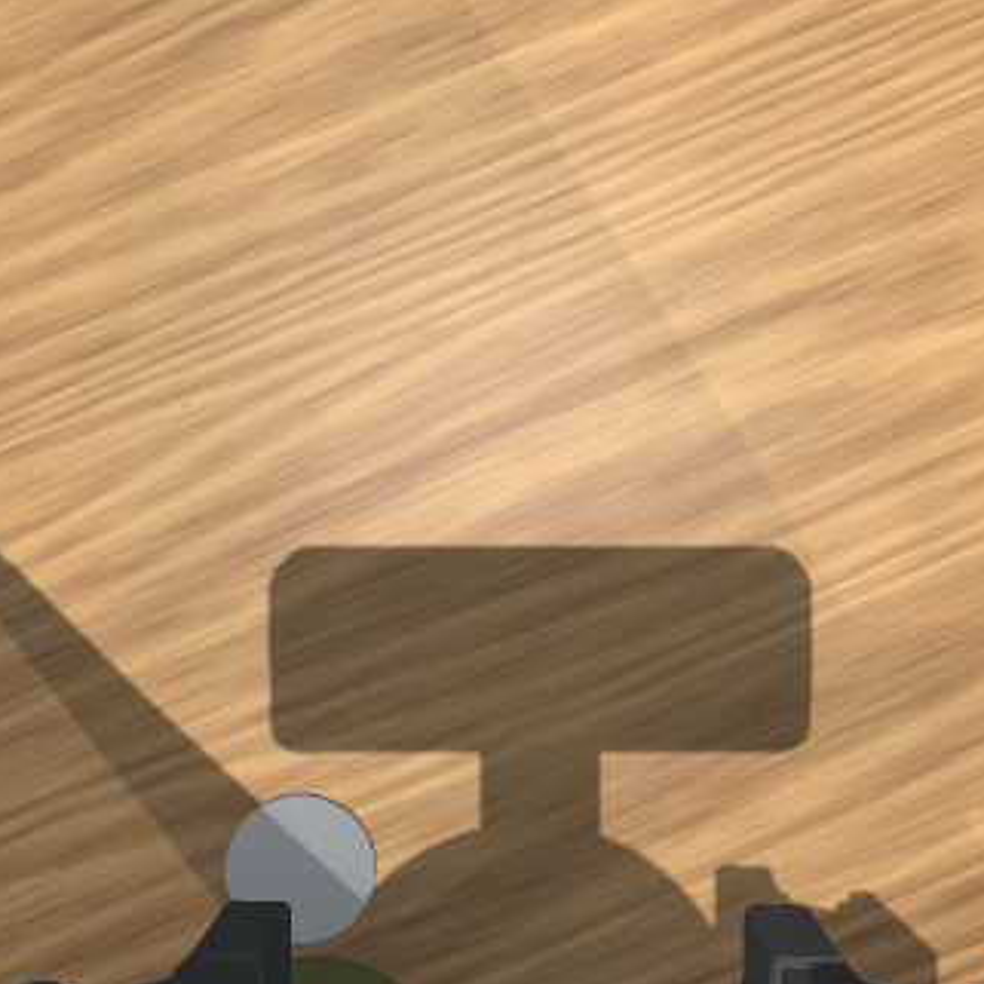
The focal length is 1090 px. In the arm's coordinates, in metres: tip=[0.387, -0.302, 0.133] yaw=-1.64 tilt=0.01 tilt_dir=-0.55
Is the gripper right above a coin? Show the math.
Coin: at (305, 862)
Spot straight below the gripper: (519, 864)
Offset right in the picture ≈ -0.037 m
Offset up in the picture ≈ 0.000 m
Picture right, in the arm's axes = (cos(yaw), sin(yaw)) = (cos(-1.64), sin(-1.64)) = (-0.069, -0.998)
Picture up, in the arm's axes = (-sin(yaw), cos(yaw)) = (0.998, -0.069)
Move = offset right * picture right + offset up * picture up = -0.037 * (-0.069, -0.998) + 0.000 * (0.998, -0.069) = (0.003, 0.037) m
Goal = tip + move = (0.387, -0.302) + (0.003, 0.037) = (0.390, -0.265) m
Length of the move = sqrt(0.003^2 + 0.037^2) = 0.037 m
Lined up (within 0.02 m)? 0.037 >= 0.02, so no
